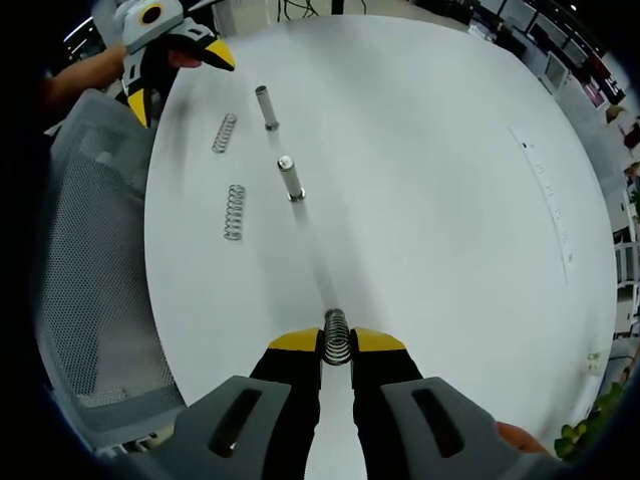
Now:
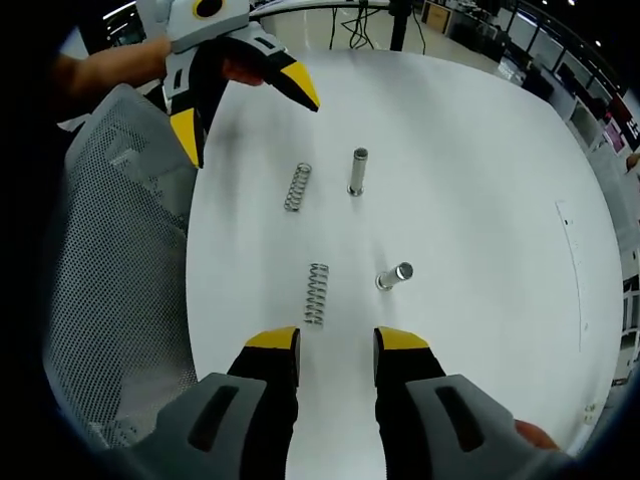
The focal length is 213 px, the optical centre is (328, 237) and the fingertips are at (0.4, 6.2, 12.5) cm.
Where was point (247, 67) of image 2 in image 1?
[187, 53]
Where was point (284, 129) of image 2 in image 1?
[222, 93]
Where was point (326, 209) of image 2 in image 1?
[248, 145]
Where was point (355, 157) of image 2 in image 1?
[257, 93]
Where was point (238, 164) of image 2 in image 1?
[186, 127]
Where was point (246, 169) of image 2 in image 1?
[192, 129]
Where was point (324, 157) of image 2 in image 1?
[251, 107]
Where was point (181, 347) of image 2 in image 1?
[144, 307]
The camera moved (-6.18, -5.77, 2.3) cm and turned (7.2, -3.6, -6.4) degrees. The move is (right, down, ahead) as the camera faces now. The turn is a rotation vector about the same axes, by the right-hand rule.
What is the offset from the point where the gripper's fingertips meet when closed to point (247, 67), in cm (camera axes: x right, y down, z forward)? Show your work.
Same point in image 1: (187, 53)
Lens distortion: too large to triangulate
Depth by eye ~ 14.0 cm
Right of the camera ~ -7.6 cm
Down from the camera ~ -15.8 cm
Offset = (right, down, depth) - fingertips = (-7.6, -15.8, 14.0) - (0.4, 6.2, 12.5) = (-8.0, -22.0, 1.5) cm
Is that point where the fingertips would close? no
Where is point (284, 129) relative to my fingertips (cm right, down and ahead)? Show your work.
Same point in image 1: (222, 93)
Lens distortion: too large to triangulate
Depth by eye ~ 25.0 cm
Right of the camera ~ -5.8 cm
Down from the camera ~ -14.3 cm
Offset = (right, down, depth) - fingertips = (-5.8, -14.3, 25.0) - (0.4, 6.2, 12.5) = (-6.2, -20.5, 12.5) cm
Is that point where the fingertips would close? no
